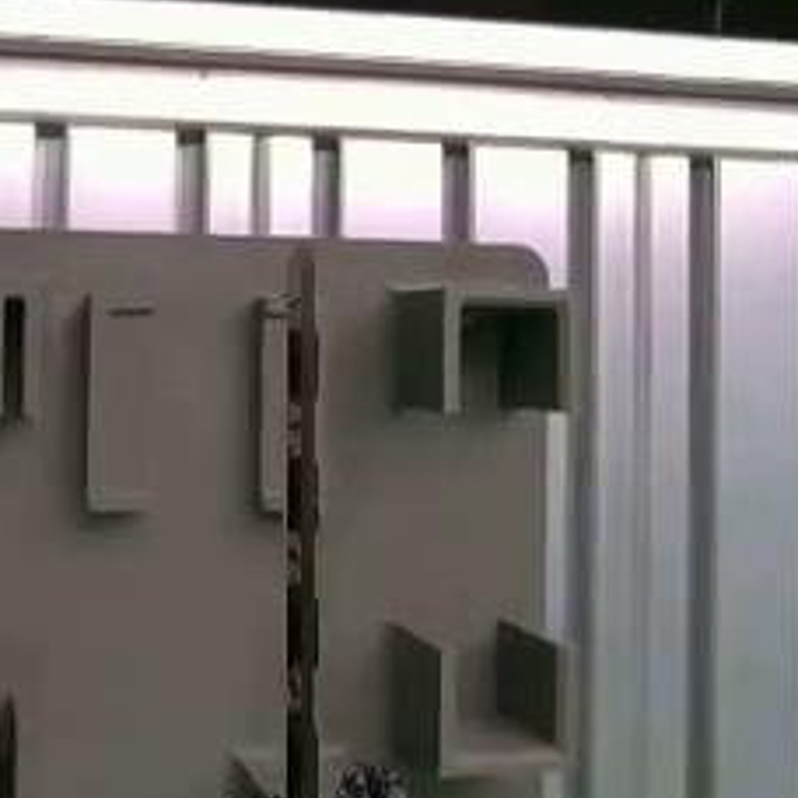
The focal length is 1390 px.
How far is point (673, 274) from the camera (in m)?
0.420
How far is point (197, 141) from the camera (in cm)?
39.6
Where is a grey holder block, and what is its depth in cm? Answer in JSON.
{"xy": [453, 736], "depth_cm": 35.2}
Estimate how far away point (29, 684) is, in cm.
37.2
